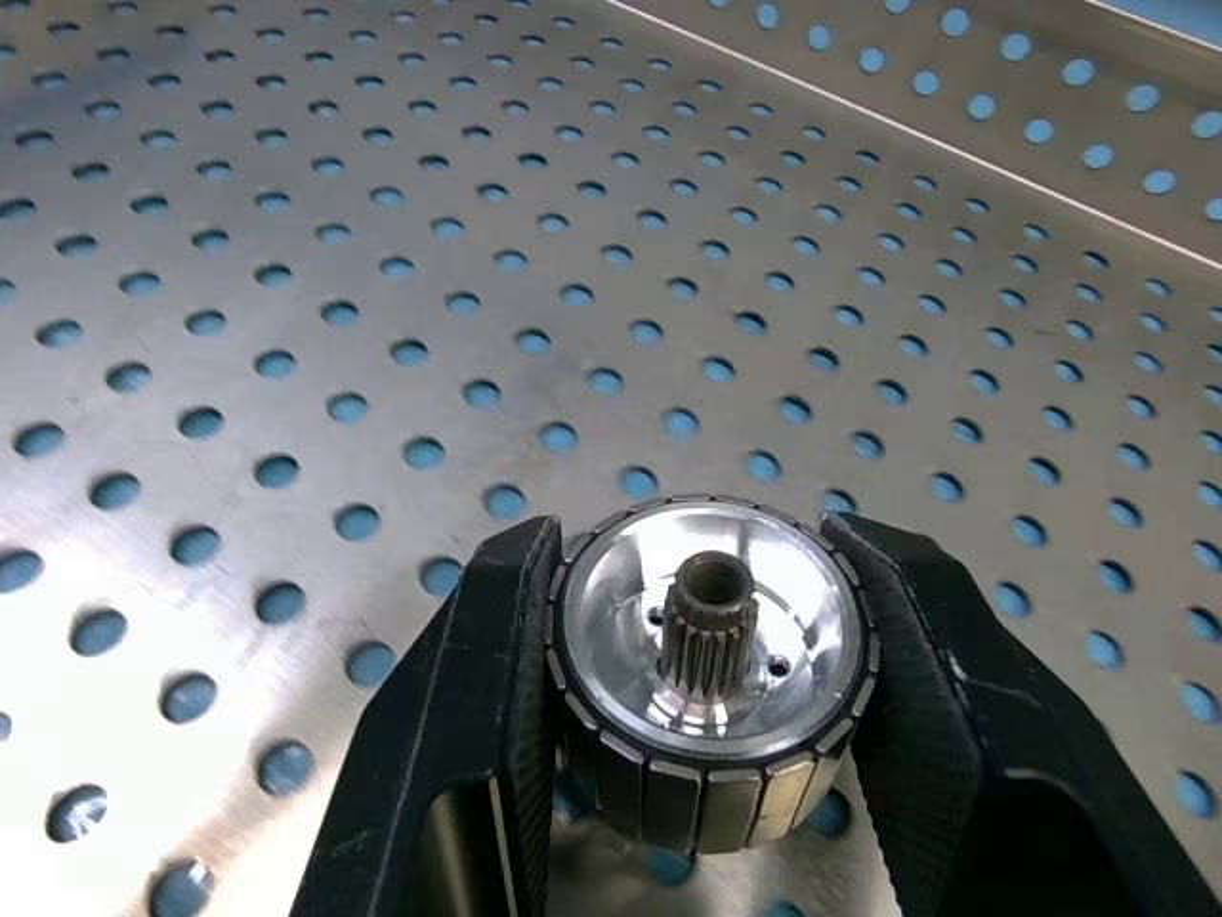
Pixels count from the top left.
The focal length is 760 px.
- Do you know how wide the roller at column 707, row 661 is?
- 3.4 cm
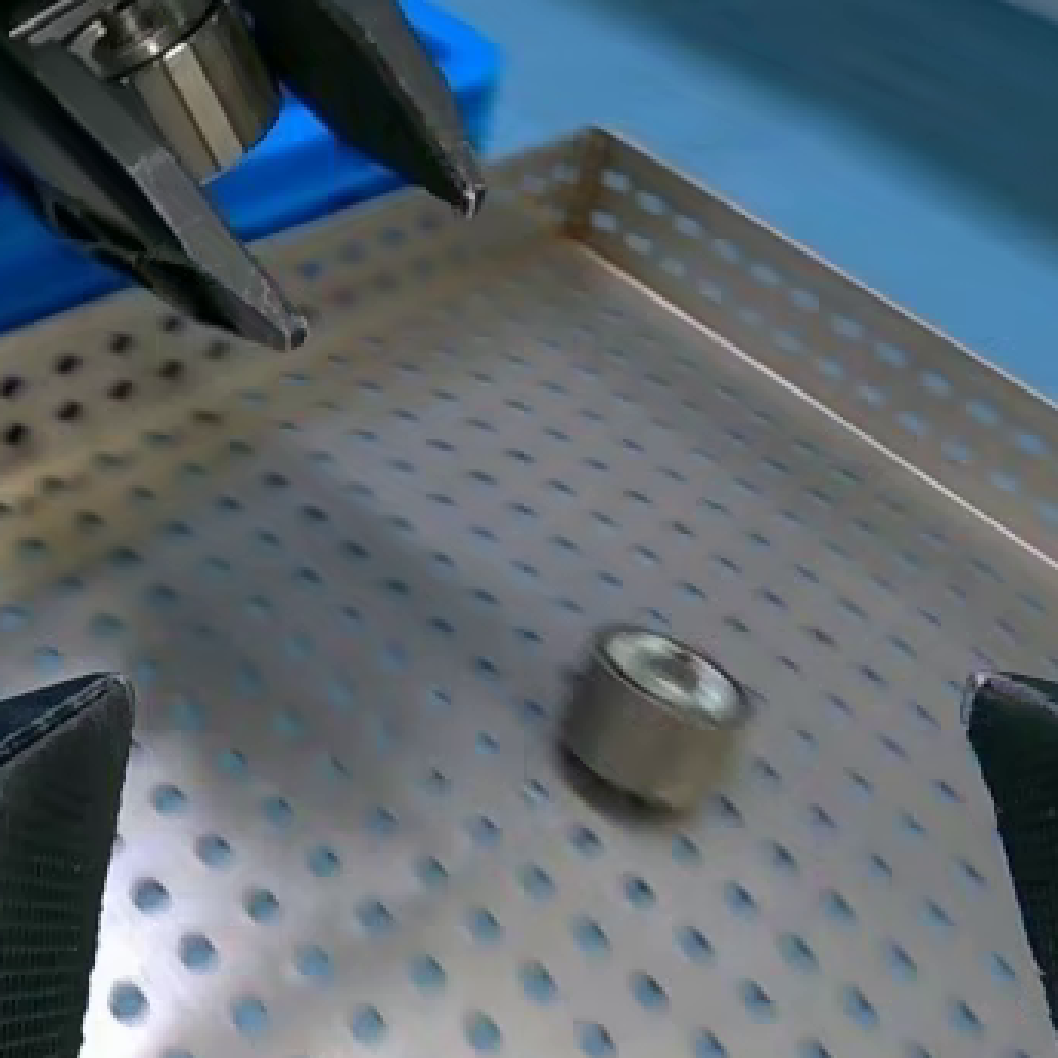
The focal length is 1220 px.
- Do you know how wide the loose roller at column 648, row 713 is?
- 3.6 cm
